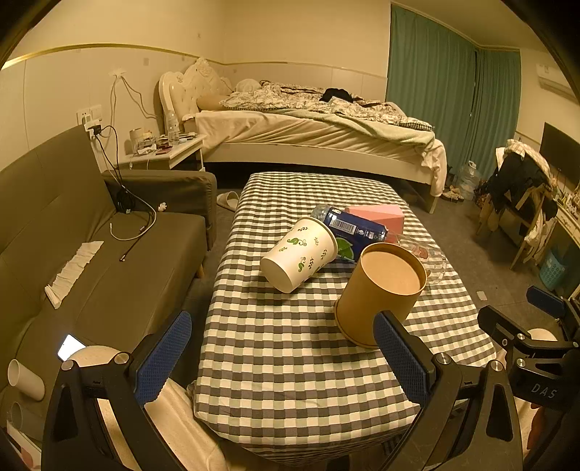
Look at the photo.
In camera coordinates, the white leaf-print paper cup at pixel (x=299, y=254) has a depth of 25.0 centimeters.
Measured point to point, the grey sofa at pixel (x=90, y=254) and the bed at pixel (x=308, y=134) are 134.7 centimeters apart.
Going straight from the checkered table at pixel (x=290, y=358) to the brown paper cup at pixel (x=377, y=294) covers 10.7 centimeters.
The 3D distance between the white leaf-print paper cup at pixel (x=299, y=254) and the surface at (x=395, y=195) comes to 41.9 centimeters.
